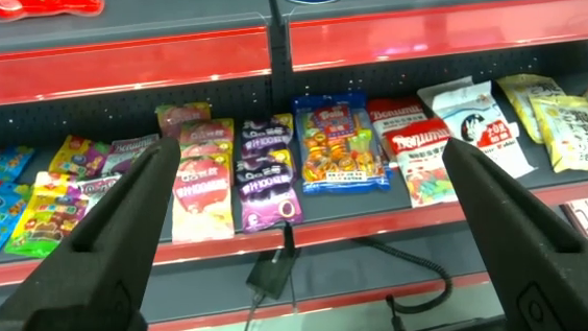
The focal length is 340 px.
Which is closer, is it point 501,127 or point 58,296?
point 58,296

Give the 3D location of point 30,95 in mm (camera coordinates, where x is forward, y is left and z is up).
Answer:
(291, 228, 61)

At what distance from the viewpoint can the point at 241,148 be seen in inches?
27.88

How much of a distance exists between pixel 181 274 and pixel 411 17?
2.842 ft

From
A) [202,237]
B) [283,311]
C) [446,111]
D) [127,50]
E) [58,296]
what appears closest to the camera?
[58,296]

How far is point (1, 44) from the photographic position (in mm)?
274

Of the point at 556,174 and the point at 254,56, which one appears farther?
the point at 556,174

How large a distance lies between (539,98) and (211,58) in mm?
776

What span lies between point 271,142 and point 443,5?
0.454 meters

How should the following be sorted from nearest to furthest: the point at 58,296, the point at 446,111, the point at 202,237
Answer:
1. the point at 58,296
2. the point at 202,237
3. the point at 446,111

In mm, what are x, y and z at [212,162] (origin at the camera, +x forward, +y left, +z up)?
(650, 156, 5)

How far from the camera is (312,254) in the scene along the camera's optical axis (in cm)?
99.4

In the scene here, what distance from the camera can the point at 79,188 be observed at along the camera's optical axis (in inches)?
25.44

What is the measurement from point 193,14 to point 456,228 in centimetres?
99.6

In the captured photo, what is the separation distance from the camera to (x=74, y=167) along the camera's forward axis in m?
0.671

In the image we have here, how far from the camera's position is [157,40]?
0.279 meters

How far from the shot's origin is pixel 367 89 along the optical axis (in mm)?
774

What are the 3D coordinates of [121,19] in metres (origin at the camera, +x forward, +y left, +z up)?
(0.289, 0.148, 0.125)

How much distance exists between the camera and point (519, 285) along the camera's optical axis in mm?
87

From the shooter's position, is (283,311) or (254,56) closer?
(254,56)

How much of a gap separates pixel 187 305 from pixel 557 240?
947 millimetres

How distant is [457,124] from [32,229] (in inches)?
33.13

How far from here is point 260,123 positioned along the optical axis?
0.731 m
